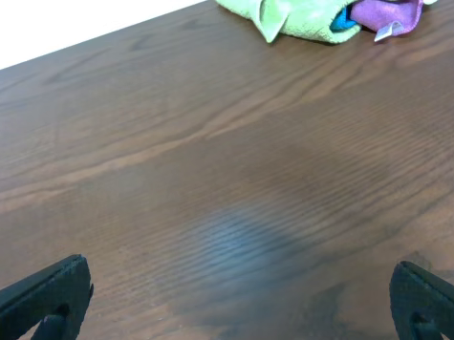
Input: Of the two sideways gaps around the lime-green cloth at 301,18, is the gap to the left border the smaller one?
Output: no
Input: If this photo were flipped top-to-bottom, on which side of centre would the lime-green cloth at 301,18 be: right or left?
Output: right
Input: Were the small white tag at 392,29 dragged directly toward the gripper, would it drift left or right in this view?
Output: left
